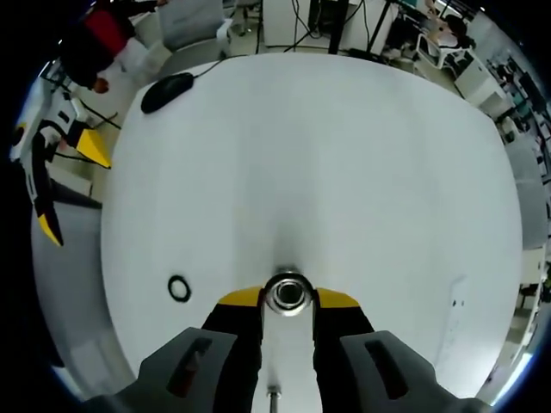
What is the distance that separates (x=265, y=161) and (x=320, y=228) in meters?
0.098

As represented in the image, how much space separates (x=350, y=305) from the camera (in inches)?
3.08

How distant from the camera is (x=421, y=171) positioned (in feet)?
0.672

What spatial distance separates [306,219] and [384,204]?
0.099 m

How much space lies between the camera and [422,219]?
192 mm

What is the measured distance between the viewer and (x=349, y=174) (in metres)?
0.203

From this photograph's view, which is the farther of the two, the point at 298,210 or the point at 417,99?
the point at 417,99

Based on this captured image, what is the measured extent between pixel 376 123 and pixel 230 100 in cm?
21.5

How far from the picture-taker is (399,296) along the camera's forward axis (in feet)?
0.572

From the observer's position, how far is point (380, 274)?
0.181m

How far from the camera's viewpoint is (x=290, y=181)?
0.201 meters

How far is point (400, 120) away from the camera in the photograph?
0.724 feet

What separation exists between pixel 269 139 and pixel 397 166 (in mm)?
171

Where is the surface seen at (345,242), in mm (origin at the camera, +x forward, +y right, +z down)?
(188, 68, 34)

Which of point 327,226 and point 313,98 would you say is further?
point 313,98

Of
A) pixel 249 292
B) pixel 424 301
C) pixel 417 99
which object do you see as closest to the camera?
pixel 249 292

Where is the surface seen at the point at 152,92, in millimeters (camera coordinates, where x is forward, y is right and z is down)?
(202, -220, -201)
